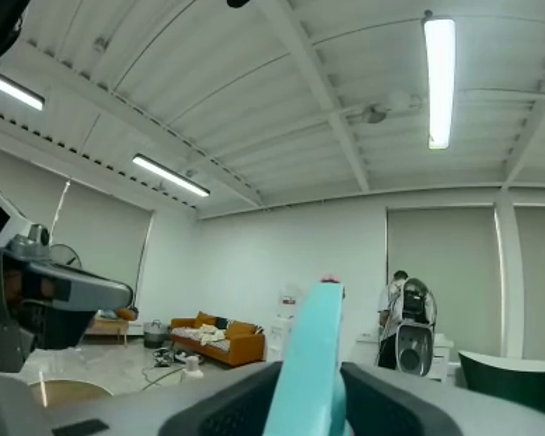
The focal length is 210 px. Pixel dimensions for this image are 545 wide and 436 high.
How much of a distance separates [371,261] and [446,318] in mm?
1227

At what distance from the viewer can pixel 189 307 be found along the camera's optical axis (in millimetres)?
4224

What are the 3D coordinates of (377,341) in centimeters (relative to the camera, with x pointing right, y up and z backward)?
(103.8, -123.8, -171.5)

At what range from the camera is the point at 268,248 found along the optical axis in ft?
11.818

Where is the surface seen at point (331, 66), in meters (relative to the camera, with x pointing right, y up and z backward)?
(0.408, 1.229, -1.522)

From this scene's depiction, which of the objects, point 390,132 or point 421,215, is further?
point 421,215

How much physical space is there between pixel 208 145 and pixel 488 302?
4.014 metres

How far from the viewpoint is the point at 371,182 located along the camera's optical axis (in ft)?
9.021

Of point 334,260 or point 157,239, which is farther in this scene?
point 157,239

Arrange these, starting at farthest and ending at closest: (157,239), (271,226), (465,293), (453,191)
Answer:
(157,239)
(271,226)
(453,191)
(465,293)

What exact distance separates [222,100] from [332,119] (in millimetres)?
1089

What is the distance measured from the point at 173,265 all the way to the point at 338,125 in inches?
162.22

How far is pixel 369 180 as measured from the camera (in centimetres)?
278.7

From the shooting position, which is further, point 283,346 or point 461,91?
point 283,346

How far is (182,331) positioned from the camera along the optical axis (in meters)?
3.156

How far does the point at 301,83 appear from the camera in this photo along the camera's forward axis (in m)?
1.742

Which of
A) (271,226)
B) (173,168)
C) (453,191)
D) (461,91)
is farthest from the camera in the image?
(271,226)

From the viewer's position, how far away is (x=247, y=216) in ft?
13.712

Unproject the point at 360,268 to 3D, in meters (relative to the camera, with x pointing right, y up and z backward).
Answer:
(1.182, -0.662, -2.614)

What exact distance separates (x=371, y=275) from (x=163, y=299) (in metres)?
4.002

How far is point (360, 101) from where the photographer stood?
1.753 meters

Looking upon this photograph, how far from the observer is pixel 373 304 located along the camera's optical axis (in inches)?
91.49

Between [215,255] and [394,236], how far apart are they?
3.355 metres
